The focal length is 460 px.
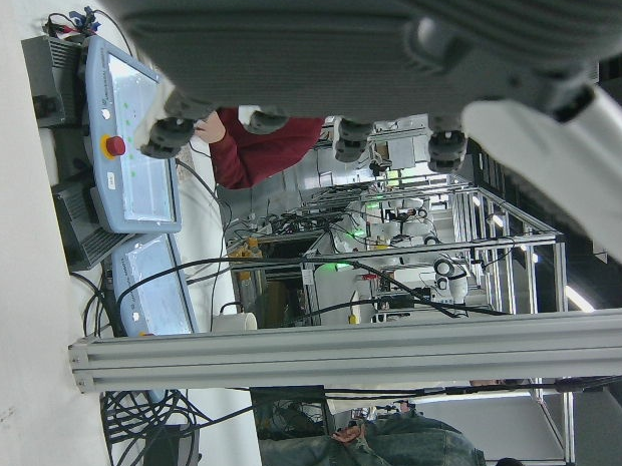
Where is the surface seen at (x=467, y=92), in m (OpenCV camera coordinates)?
(0.030, -0.027, 0.089)

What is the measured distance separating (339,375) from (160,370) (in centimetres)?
22.2

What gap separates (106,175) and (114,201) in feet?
0.129

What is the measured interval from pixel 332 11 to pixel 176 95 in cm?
7.6

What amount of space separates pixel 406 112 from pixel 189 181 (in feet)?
3.511

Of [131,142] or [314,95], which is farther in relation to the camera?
[131,142]

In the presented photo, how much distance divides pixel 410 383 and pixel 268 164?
1071 mm

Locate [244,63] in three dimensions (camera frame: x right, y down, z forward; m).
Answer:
(-0.013, -0.033, 0.089)

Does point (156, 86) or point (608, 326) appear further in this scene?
point (156, 86)

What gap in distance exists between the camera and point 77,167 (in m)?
0.750

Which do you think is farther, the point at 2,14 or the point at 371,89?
the point at 2,14

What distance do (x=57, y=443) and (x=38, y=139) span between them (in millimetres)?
370

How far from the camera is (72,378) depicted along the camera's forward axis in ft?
1.940

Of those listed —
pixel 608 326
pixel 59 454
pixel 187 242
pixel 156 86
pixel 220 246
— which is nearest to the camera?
pixel 608 326

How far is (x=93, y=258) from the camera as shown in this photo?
68.2 cm

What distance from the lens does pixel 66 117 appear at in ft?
2.156

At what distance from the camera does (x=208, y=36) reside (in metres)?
0.083

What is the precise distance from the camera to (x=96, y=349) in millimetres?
586

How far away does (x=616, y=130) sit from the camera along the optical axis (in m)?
0.088

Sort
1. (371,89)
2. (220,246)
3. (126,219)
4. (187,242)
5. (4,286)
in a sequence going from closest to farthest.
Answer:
(371,89)
(4,286)
(126,219)
(187,242)
(220,246)

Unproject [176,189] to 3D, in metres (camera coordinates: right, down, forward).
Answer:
(-0.251, -0.080, 0.864)

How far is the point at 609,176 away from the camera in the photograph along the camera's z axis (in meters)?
0.092

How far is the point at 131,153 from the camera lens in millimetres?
739
